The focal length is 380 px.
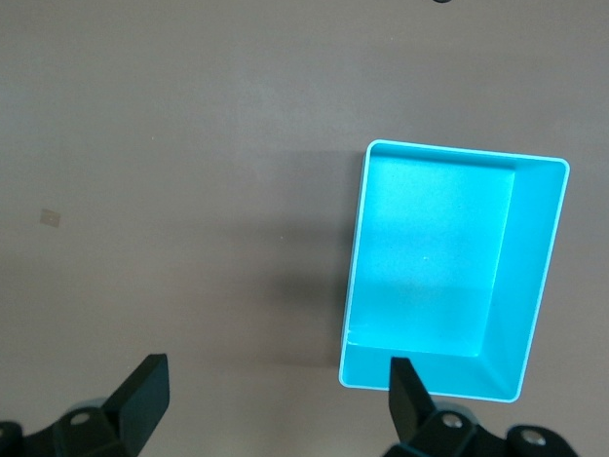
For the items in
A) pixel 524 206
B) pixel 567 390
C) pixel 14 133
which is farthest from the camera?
pixel 567 390

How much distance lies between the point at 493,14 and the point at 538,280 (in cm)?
35.8

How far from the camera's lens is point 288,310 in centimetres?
58.4

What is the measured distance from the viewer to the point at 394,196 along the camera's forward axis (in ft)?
1.788

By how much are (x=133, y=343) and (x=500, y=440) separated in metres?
0.612

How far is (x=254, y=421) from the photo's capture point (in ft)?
2.035

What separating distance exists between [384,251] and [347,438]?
0.325 meters

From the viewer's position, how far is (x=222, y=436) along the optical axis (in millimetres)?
627

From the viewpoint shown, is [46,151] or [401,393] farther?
[46,151]

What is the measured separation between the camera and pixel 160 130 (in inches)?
21.39

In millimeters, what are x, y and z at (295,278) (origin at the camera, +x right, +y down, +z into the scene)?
(-13, 76, 574)

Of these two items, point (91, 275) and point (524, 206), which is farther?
point (91, 275)

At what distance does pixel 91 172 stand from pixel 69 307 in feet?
0.717

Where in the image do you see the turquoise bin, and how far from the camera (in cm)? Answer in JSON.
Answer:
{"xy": [432, 257], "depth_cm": 55.8}

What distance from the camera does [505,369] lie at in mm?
516

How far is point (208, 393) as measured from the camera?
2.014ft

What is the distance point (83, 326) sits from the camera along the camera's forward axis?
60.1 cm

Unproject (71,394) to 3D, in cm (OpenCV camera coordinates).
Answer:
(-38.7, 27.5, 62.2)
